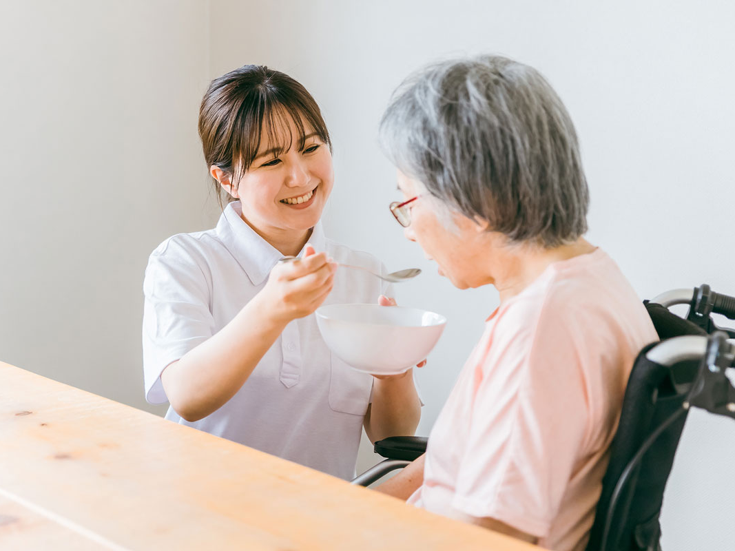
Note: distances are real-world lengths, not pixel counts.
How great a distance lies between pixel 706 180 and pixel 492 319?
116 centimetres

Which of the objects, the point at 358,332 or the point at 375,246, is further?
the point at 375,246

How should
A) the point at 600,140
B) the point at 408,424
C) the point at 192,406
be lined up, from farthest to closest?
1. the point at 600,140
2. the point at 408,424
3. the point at 192,406

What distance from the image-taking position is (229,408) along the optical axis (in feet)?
4.97

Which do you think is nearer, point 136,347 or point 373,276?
point 373,276

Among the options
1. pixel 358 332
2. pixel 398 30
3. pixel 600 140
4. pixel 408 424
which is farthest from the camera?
pixel 398 30

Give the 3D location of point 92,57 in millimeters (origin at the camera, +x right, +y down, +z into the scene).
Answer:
(-961, -762, 2485)

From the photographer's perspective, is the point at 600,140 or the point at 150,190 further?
the point at 150,190

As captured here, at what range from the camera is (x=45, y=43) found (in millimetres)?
2356

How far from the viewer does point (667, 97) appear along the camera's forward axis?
5.94ft

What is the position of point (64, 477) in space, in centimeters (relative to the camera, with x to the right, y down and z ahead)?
(-33, 22, 78)

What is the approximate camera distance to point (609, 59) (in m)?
1.89

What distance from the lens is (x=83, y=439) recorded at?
892 mm

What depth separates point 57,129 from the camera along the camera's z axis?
2.42 meters

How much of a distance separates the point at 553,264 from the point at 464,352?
1469mm

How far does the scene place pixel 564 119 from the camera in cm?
86

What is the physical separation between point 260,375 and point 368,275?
359 mm

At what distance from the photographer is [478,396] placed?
824 mm

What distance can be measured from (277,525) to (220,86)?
3.51 feet

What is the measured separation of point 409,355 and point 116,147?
73.7 inches

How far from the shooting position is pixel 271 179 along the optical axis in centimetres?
146

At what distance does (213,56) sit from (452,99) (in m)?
2.26

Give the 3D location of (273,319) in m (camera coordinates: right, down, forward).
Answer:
(-0.16, 0.07, 1.16)
